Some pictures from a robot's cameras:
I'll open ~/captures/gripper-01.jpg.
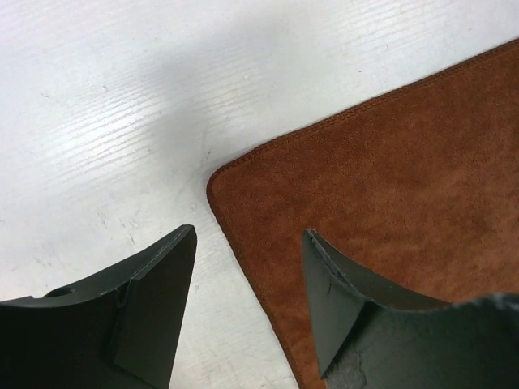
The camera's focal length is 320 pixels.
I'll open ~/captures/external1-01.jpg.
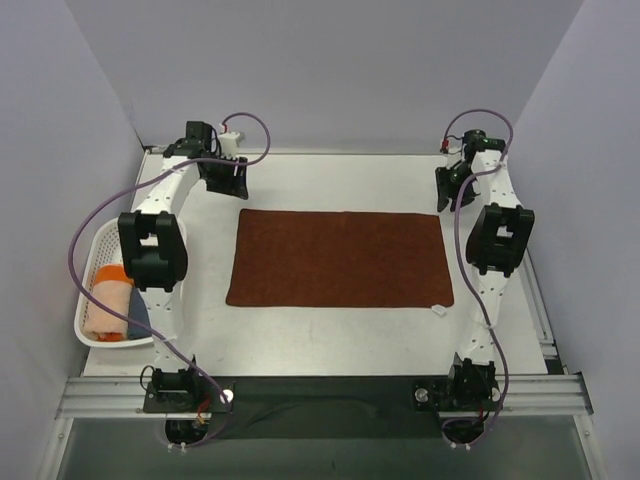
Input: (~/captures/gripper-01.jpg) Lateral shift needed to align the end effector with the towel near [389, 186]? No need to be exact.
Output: Right by 4 in
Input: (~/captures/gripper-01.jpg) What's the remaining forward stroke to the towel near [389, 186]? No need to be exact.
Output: 4 in
